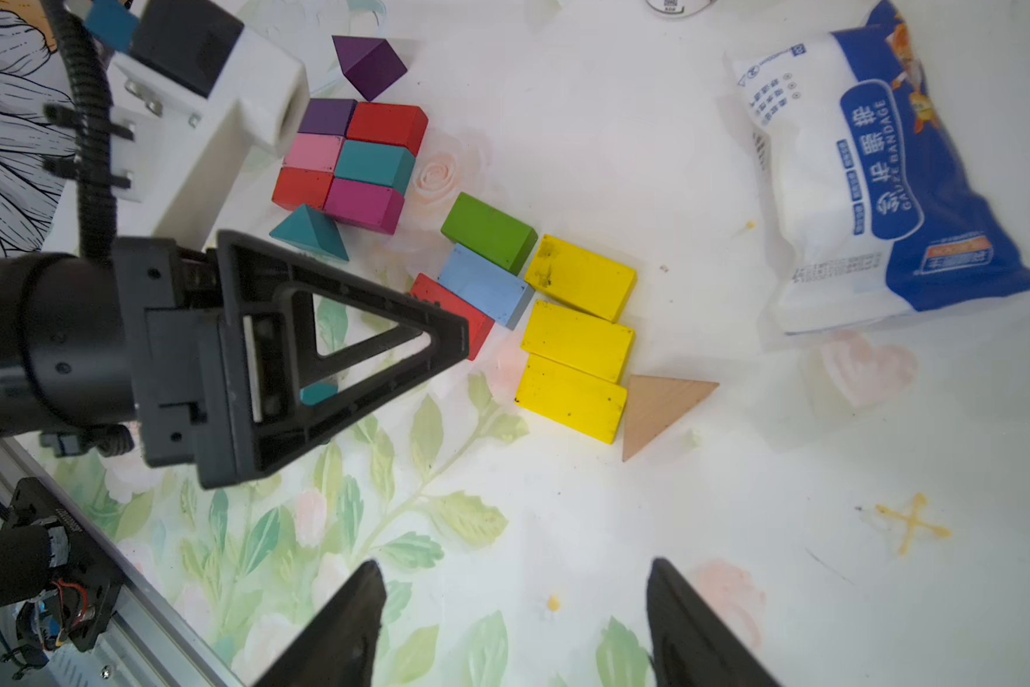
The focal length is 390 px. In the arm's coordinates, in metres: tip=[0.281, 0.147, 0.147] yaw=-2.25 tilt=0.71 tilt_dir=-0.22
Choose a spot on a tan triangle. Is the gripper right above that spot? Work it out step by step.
Tan triangle: pixel (662, 410)
Where the gripper would land: (603, 487)
Error right in the image ≈ 0.033 m
Error up in the image ≈ 0.040 m
Image right, in the arm's axes = (cos(yaw), sin(yaw)) = (cos(-2.25), sin(-2.25)) = (-0.628, -0.778)
Image up, in the arm's axes = (-sin(yaw), cos(yaw)) = (0.778, -0.628)
Move = error right × image right + error up × image up = 0.033 × (-0.628, -0.778) + 0.040 × (0.778, -0.628) = (0.010, -0.051) m
Goal = tip + move = (0.281, 0.147) + (0.010, -0.051) = (0.291, 0.096) m
Length of the move = √(0.010² + (-0.051)²) = 0.052 m
Lined up (within 0.02 m)? 0.052 ≥ 0.02, so no
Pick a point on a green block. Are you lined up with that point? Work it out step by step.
Green block: pixel (487, 232)
Where the gripper would land: (603, 487)
Error right in the image ≈ -0.069 m
Error up in the image ≈ 0.147 m
Image right, in the arm's axes = (cos(yaw), sin(yaw)) = (cos(-2.25), sin(-2.25)) = (-0.628, -0.778)
Image up, in the arm's axes = (-sin(yaw), cos(yaw)) = (0.778, -0.628)
Move = error right × image right + error up × image up = -0.069 × (-0.628, -0.778) + 0.147 × (0.778, -0.628) = (0.158, -0.039) m
Goal = tip + move = (0.281, 0.147) + (0.158, -0.039) = (0.439, 0.108) m
Length of the move = √(0.158² + (-0.039)²) = 0.163 m
Lined up (within 0.02 m)? 0.163 ≥ 0.02, so no
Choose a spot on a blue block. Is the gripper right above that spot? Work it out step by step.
Blue block: pixel (484, 282)
Where the gripper would land: (603, 487)
Error right in the image ≈ -0.070 m
Error up in the image ≈ 0.116 m
Image right, in the arm's axes = (cos(yaw), sin(yaw)) = (cos(-2.25), sin(-2.25)) = (-0.628, -0.778)
Image up, in the arm's axes = (-sin(yaw), cos(yaw)) = (0.778, -0.628)
Move = error right × image right + error up × image up = -0.070 × (-0.628, -0.778) + 0.116 × (0.778, -0.628) = (0.134, -0.018) m
Goal = tip + move = (0.281, 0.147) + (0.134, -0.018) = (0.415, 0.129) m
Length of the move = √(0.134² + (-0.018)²) = 0.135 m
Lined up (within 0.02 m)? 0.135 ≥ 0.02, so no
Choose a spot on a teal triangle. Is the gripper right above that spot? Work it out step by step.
Teal triangle: pixel (308, 232)
Where the gripper would land: (603, 487)
Error right in the image ≈ -0.208 m
Error up in the image ≈ 0.162 m
Image right, in the arm's axes = (cos(yaw), sin(yaw)) = (cos(-2.25), sin(-2.25)) = (-0.628, -0.778)
Image up, in the arm's axes = (-sin(yaw), cos(yaw)) = (0.778, -0.628)
Move = error right × image right + error up × image up = -0.208 × (-0.628, -0.778) + 0.162 × (0.778, -0.628) = (0.257, 0.060) m
Goal = tip + move = (0.281, 0.147) + (0.257, 0.060) = (0.538, 0.207) m
Length of the move = √(0.257² + 0.060²) = 0.264 m
Lined up (within 0.02 m)? 0.264 ≥ 0.02, so no
